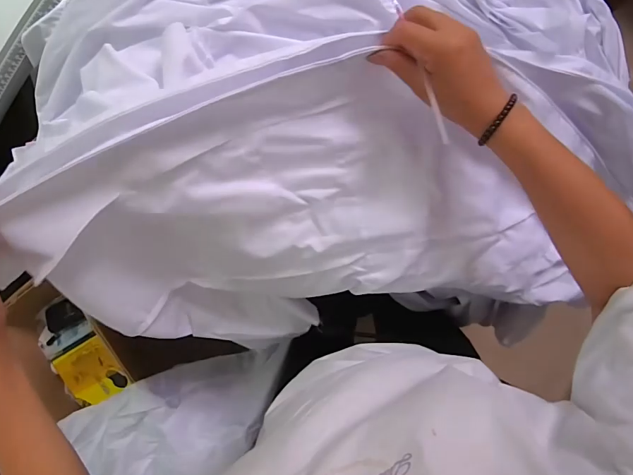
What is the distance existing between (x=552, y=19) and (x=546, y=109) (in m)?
0.10

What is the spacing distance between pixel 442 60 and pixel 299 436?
285 mm

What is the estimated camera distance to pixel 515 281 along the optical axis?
1.461ft

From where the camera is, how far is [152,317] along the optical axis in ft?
1.49

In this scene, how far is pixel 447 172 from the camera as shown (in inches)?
15.17

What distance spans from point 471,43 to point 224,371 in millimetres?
751

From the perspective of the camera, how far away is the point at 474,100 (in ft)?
0.96

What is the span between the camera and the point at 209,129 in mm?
321

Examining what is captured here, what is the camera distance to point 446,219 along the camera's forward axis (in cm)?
39.7

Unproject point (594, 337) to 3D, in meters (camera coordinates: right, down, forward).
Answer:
(0.202, 0.067, 0.261)

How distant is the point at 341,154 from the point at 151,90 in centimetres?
17.1

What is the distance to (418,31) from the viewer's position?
11.14 inches

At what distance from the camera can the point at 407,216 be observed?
38.8 centimetres

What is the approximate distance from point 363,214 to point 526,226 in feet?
0.63

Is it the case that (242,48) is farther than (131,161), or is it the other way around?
(242,48)

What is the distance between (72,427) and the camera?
2.561ft

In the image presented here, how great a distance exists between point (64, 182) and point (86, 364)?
0.64 meters

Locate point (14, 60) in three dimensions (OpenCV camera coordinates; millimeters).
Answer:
(-386, -244, 433)

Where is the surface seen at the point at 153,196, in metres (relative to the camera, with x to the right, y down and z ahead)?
(-0.132, -0.035, 0.336)
